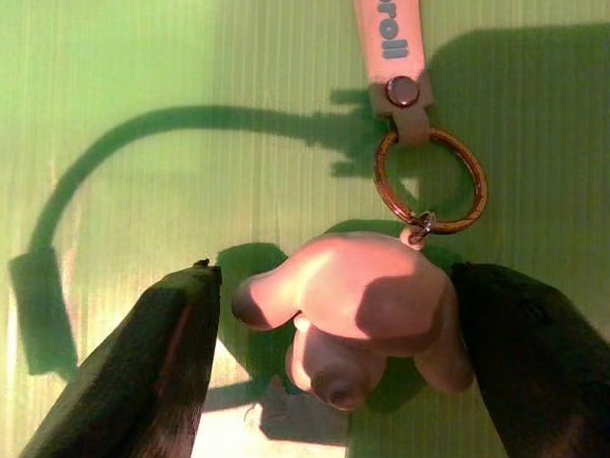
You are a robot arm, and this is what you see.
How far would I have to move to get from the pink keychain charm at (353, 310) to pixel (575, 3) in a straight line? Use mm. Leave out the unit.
98
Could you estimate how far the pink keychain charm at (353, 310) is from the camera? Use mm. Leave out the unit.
86
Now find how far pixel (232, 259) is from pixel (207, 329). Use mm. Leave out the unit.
33
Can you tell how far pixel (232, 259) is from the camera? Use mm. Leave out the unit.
114
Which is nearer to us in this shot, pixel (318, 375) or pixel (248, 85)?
pixel (318, 375)
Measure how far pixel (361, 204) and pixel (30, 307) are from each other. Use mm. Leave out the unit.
93
